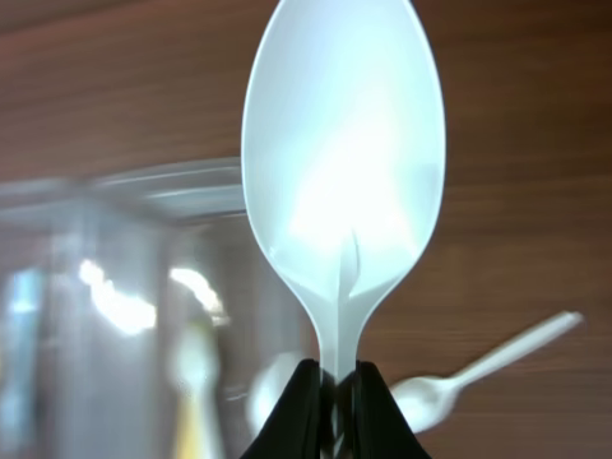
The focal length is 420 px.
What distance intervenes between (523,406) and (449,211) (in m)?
0.152

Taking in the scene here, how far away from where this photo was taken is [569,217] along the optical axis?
29.7 cm

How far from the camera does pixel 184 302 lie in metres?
0.360

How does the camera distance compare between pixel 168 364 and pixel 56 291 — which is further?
pixel 56 291

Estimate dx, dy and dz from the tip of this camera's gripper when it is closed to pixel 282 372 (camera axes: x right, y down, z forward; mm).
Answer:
(-25, 78, 233)

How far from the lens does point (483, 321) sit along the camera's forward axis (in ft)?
0.983

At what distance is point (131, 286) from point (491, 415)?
1.020ft

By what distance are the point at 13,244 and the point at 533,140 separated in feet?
1.572

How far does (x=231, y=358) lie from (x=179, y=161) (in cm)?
18.2

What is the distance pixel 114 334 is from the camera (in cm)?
37.2

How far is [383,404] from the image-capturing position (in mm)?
70

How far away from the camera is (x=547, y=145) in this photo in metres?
0.310

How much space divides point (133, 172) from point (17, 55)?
206 millimetres

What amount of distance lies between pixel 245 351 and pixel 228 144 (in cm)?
18.0

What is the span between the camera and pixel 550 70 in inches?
12.56

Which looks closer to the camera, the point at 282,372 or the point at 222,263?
the point at 282,372

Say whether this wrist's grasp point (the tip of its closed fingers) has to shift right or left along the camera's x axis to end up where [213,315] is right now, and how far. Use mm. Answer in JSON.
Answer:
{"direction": "left", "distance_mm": 83}

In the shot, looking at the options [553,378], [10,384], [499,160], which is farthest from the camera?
[10,384]

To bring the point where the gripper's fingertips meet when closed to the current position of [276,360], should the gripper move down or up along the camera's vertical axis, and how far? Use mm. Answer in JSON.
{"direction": "down", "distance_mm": 70}

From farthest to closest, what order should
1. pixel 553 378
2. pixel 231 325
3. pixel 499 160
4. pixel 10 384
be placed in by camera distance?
1. pixel 10 384
2. pixel 231 325
3. pixel 499 160
4. pixel 553 378

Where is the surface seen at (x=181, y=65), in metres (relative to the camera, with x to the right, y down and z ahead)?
(-0.119, -0.158, 0.406)

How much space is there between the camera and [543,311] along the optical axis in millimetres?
291

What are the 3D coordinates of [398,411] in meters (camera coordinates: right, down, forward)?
(0.015, 0.030, 0.068)

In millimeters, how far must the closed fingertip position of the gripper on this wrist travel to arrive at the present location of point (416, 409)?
237

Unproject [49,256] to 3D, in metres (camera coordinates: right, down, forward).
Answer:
(-0.240, 0.026, 0.404)

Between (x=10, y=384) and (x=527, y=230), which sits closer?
(x=527, y=230)

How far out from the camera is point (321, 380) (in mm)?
90
